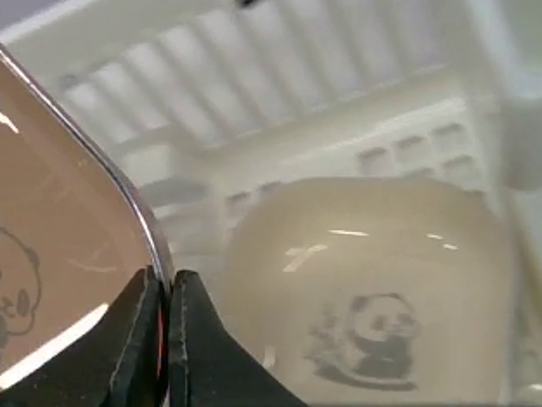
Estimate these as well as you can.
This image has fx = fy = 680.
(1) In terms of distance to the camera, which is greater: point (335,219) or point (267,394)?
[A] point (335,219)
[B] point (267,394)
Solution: [A]
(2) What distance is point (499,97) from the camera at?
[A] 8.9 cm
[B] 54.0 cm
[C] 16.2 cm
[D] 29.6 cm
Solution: [D]
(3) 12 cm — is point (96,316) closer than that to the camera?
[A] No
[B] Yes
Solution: [A]
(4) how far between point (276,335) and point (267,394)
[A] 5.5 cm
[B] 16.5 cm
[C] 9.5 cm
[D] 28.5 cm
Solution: [D]
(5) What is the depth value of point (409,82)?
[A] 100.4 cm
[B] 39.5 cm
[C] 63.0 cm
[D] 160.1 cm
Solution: [B]
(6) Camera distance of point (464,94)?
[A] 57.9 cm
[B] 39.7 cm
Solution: [B]
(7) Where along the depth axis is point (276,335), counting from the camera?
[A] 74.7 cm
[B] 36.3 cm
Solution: [B]
